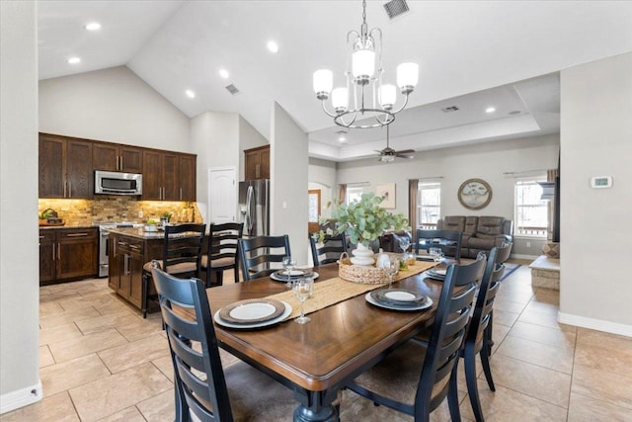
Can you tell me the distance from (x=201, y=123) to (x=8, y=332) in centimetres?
555

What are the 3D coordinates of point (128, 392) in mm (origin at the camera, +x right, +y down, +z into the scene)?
(-1251, 1214, 2008)

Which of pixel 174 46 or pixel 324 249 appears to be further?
pixel 174 46

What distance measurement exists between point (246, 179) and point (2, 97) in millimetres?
4527

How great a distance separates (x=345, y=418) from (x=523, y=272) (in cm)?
564

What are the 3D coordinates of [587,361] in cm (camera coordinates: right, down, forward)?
(219, 121, 243)

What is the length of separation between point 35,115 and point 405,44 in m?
3.58

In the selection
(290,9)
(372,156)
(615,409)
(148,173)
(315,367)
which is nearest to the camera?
(315,367)

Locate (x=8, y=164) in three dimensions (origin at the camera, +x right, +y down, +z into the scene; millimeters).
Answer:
(-1882, -284, 1838)

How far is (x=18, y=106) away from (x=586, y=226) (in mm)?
4899

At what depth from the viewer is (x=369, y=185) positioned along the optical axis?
9906 millimetres

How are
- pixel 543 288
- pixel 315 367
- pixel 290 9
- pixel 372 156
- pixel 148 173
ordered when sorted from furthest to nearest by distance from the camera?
pixel 372 156
pixel 148 173
pixel 543 288
pixel 290 9
pixel 315 367

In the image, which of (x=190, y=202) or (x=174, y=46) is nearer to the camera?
(x=174, y=46)

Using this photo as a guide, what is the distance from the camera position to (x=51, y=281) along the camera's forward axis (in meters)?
4.65

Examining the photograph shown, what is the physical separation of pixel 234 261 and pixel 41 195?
144 inches

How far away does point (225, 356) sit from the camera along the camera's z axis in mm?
2496

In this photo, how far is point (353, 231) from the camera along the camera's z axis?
1954 mm

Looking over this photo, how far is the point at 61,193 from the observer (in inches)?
197

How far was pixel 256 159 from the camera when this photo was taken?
608 cm

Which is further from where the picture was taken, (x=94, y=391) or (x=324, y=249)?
(x=324, y=249)

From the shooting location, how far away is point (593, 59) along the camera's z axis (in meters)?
3.04

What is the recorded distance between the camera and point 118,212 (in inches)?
231

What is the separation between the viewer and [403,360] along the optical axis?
151 centimetres
